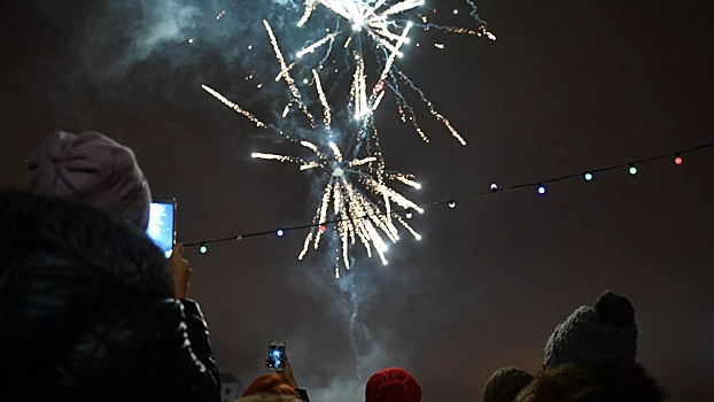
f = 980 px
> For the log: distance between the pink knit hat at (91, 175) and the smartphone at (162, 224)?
0.68 m
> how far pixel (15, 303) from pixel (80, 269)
0.12 m
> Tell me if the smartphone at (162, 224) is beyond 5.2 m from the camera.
nope
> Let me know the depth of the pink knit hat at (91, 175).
1.77 m
